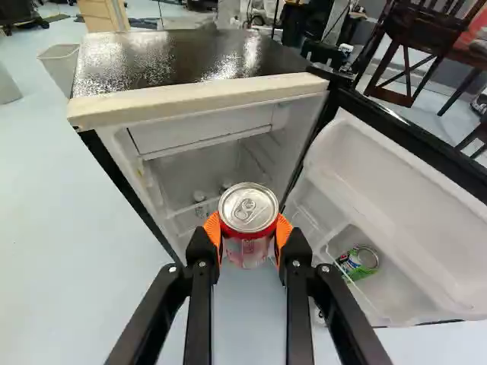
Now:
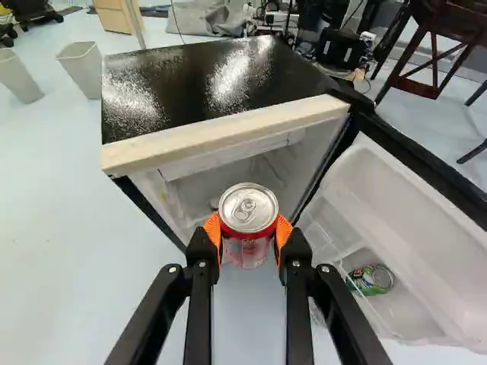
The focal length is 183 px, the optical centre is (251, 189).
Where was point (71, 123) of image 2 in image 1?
[48, 123]
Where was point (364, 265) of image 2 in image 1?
[349, 246]
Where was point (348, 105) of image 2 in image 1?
[327, 81]
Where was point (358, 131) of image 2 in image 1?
[338, 107]
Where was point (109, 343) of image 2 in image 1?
[77, 354]
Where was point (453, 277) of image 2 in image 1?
[439, 246]
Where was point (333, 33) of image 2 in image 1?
[314, 44]
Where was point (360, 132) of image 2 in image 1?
[340, 108]
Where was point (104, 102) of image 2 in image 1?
[79, 66]
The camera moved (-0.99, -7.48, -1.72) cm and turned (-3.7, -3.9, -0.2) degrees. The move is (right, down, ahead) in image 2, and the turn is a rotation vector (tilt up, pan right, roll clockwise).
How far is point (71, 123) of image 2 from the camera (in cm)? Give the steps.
In image 1: (48, 123)
Lens distortion: too large to triangulate
Depth ≈ 149.0 cm
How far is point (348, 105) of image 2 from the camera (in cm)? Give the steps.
In image 1: (327, 81)
Lens distortion: small
Without the rotation = (327, 81) rotated by (3.7, 3.9, 0.2) degrees = (346, 61)
Parallax in y = 61 - 105 = -44 px
Pixels from centre = 61 - 189 = -128 px
Depth = (focal length * move down - pixels from centre * move ahead) / parallax = (183 * (-7.48) - (-128) * (-1.72)) / (-44) = (-1368.84 - 220.16) / (-44) = -1589 / (-44) = 36.1 cm
